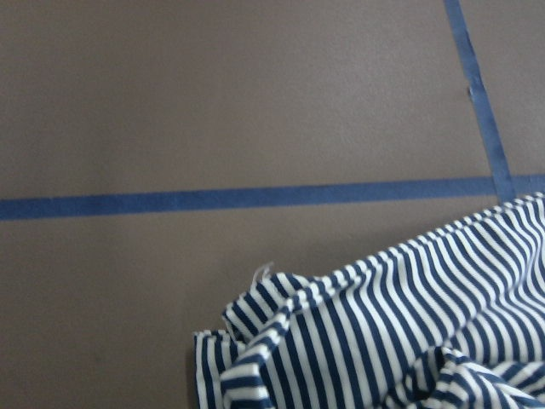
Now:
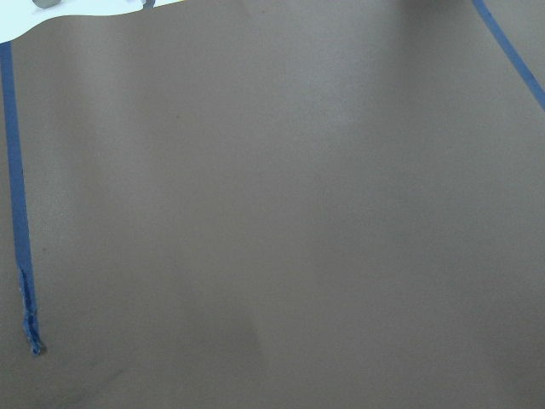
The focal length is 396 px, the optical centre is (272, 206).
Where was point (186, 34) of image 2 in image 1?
out of view
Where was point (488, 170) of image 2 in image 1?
out of view
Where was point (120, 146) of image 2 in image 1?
out of view
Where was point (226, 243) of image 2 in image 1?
out of view
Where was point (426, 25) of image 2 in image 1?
out of view
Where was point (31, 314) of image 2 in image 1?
out of view
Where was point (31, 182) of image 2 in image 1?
out of view
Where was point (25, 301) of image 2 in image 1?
out of view
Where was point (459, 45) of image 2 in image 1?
out of view
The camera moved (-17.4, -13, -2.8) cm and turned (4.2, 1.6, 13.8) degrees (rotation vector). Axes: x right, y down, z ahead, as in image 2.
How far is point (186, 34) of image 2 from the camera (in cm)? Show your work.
Match in image 1: out of view, so can't triangulate
Depth ≈ 33.5 cm
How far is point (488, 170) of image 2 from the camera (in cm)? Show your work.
Match in image 1: out of view, so can't triangulate
Depth ≈ 28.9 cm
